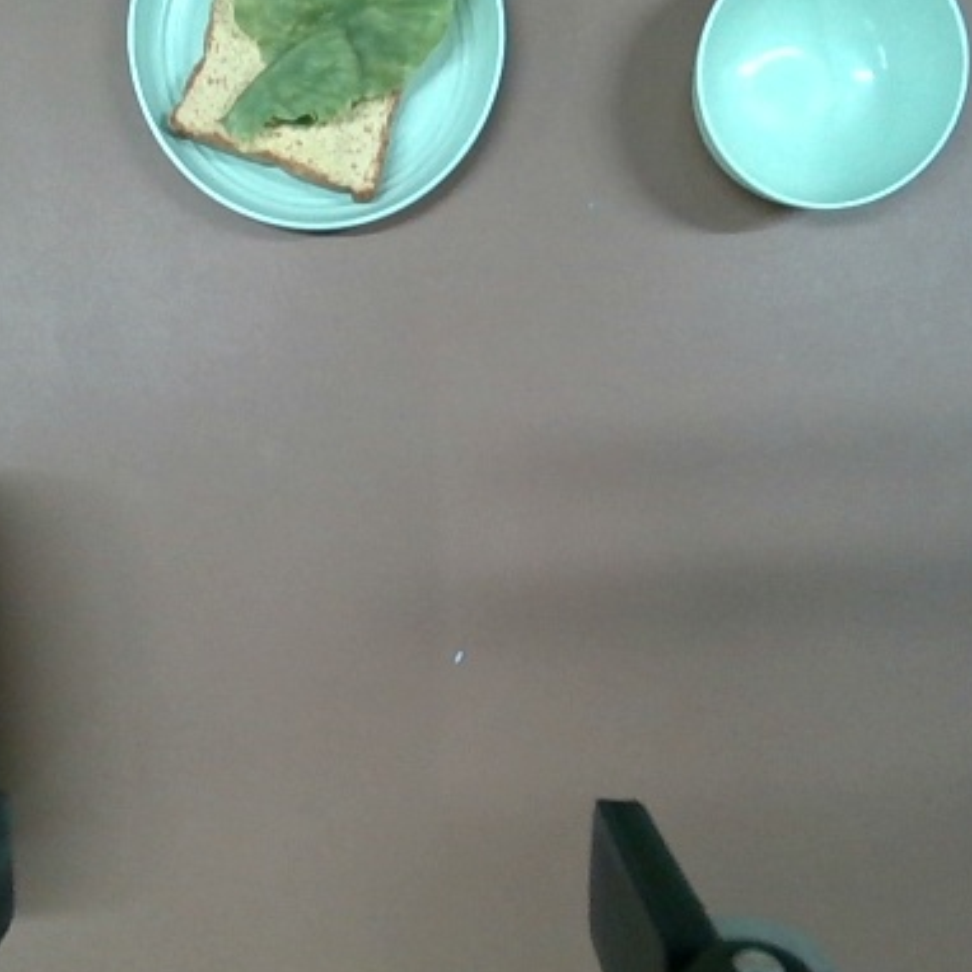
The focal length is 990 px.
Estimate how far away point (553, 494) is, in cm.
56.4
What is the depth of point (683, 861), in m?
0.588
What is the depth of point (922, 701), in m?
0.575
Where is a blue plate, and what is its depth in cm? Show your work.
Location: (449, 97)
Opposite edges: (128, 44), (505, 44)
Size in pixels = 505 − 128 = 377 px
True size ≈ 20.0 cm
Depth = focal length × true size / size in pixels = 990 × 20.0 / 377 = 52.5 cm
